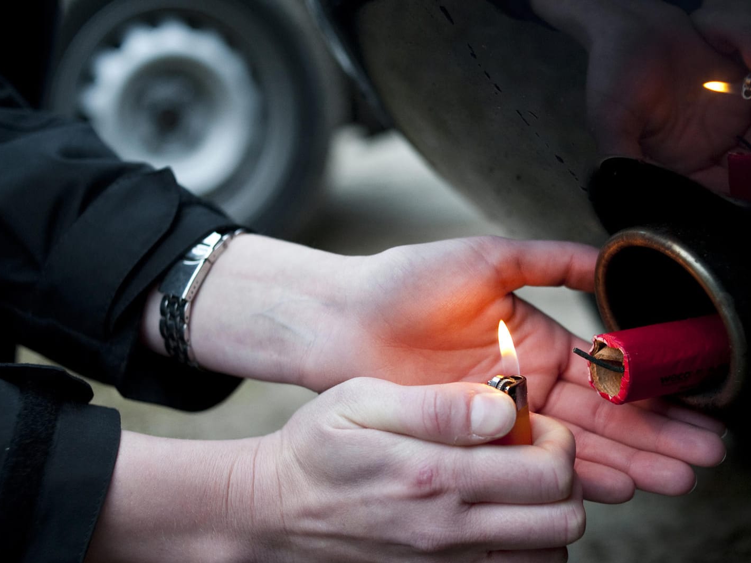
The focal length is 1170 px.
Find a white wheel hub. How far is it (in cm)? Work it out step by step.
Position in the image: (174, 103)
Edge pixels: (94, 58), (249, 145)
Apparent size = sqrt((249 - 94)^2 + (145 - 58)^2) = 178 px
True size: about 35.0 cm
Distance = focal length * true size / apparent size = 1170 * 35.0 / 178 = 230.1 cm
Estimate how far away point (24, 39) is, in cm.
157.3
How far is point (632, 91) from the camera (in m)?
0.979
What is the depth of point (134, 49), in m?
2.213
